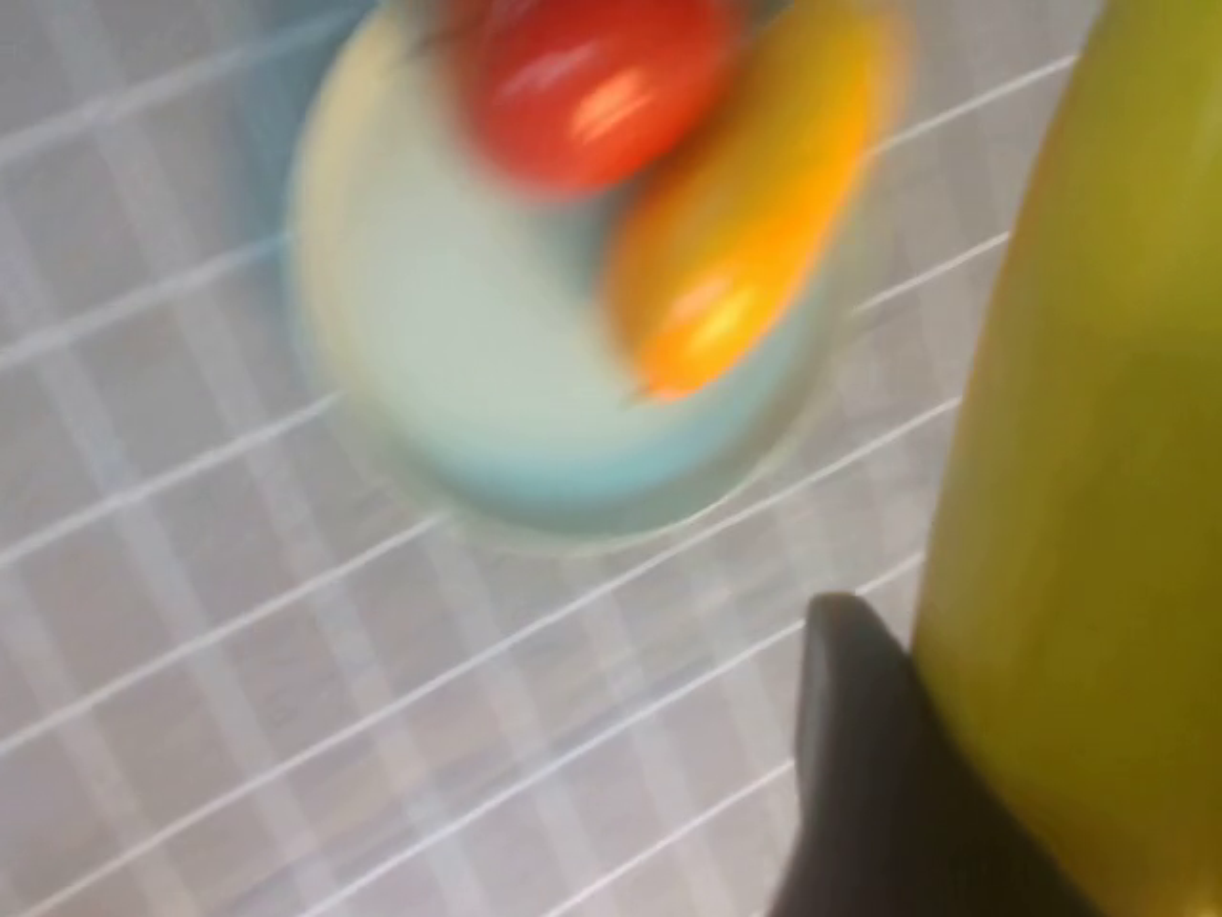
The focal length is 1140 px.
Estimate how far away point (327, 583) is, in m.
0.365
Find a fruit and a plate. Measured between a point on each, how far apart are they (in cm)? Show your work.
Fruit: pixel (728, 230), depth ≈ 33.5 cm
Plate: pixel (447, 287), depth ≈ 36.2 cm
Gap in the image plane ≈ 8.6 cm
Depth gap = 36.2 - 33.5 = 2.7 cm
Distance = √(gap in the image plane² + depth gap²) = √(8.6² + 2.7²) = 9.0 cm
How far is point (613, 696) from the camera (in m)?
0.407
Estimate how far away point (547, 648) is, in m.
0.395
